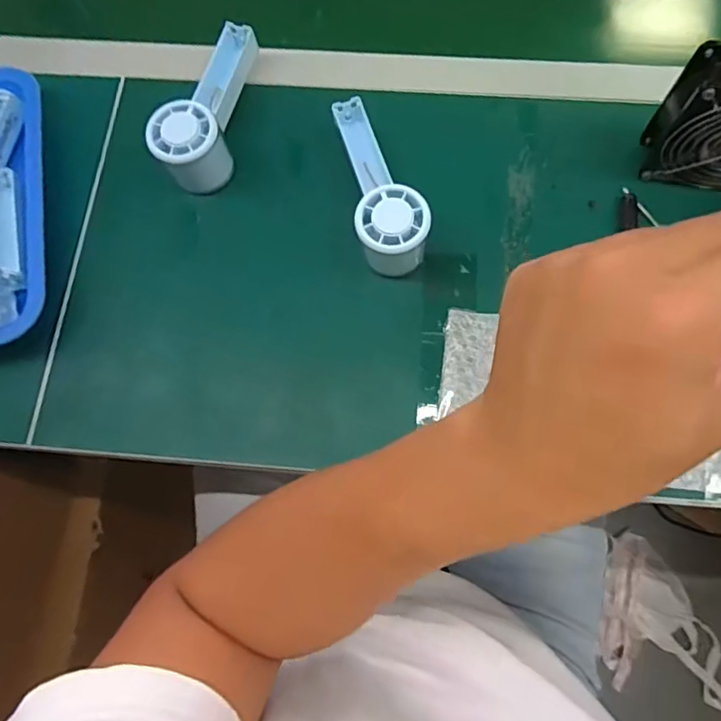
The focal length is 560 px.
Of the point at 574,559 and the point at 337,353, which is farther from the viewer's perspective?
the point at 574,559

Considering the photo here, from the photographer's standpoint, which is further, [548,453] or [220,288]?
[220,288]

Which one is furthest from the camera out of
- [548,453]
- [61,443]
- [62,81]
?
[62,81]

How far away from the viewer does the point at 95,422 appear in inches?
17.98

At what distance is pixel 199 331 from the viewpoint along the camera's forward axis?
18.68 inches

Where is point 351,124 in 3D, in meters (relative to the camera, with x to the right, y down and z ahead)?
(-0.007, -0.206, 0.471)

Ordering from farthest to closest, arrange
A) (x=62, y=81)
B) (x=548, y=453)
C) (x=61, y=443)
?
(x=62, y=81) → (x=61, y=443) → (x=548, y=453)

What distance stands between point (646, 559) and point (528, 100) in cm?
92.2

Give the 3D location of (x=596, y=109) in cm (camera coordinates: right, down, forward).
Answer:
(21.5, -22.9, 47.9)

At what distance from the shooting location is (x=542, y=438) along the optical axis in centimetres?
18.0

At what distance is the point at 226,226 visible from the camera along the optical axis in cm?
49.4

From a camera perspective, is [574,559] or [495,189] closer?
[495,189]

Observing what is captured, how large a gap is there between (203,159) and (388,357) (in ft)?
0.72

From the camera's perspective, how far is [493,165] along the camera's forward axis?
18.81 inches

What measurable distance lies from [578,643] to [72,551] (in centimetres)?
58.9

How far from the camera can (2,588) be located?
63.3cm

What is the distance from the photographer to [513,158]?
1.572 feet

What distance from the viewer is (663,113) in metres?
0.43

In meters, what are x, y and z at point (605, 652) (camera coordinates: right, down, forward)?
(0.447, 0.525, 1.030)

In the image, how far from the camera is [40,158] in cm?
48.9

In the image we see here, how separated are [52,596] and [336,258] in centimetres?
54.8

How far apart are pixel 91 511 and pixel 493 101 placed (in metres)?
0.68

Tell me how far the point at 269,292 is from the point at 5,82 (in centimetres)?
29.7
